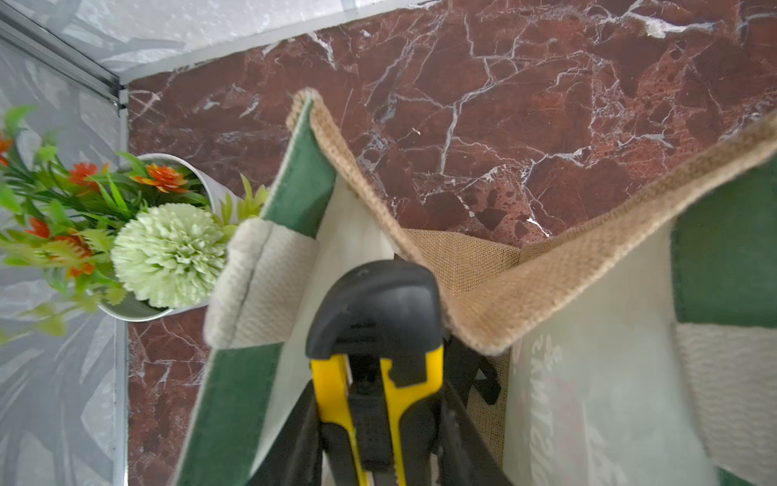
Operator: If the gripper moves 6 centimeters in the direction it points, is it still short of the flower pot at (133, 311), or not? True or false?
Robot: True
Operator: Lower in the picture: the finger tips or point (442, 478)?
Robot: Point (442, 478)
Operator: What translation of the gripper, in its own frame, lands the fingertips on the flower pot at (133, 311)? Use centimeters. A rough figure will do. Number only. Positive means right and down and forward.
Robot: [-21, 6, 12]
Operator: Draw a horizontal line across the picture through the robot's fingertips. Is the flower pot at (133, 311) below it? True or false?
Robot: False
